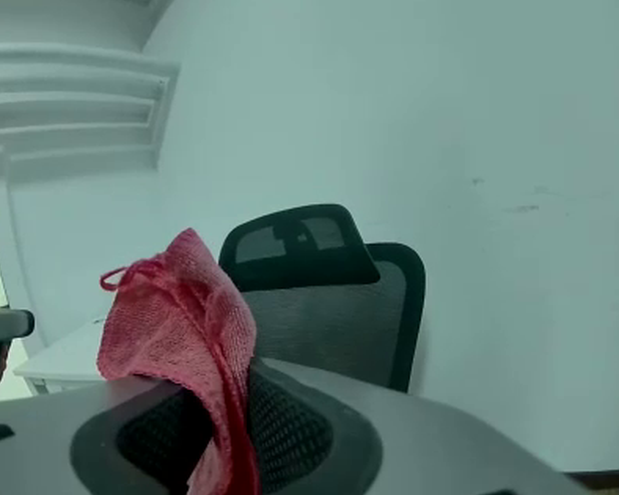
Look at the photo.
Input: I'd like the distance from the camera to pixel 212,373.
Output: 8.6 centimetres
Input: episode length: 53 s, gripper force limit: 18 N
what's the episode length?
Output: 53 s
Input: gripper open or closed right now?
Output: Looks closed on the cloth
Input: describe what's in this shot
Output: A pinkish-red cloth hangs in front of a dark gripper, with a black mesh office chair and a pale wall behind it.
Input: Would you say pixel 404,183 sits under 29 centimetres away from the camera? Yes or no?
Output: No
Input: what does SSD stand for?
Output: solid-state drive
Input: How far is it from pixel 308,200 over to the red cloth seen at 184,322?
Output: 75.0 centimetres
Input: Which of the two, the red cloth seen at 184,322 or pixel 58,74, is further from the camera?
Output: Pixel 58,74
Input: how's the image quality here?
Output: It's a bit soft and low-res, with a green-teal tint over the scene.
